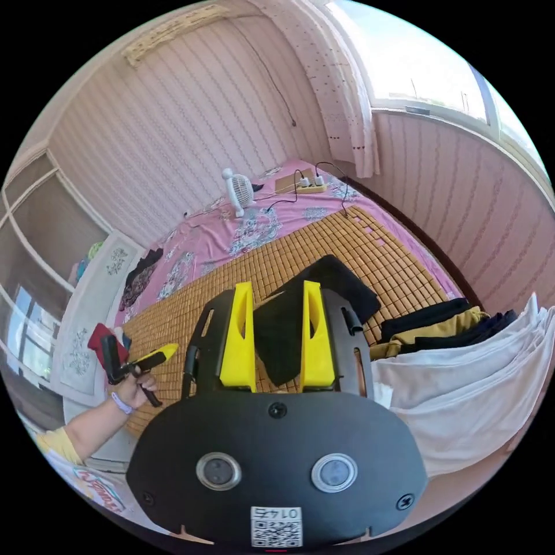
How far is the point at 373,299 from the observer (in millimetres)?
312

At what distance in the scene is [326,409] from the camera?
0.043 meters

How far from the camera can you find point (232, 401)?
0.046 metres

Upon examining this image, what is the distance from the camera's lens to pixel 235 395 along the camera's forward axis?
0.048 m
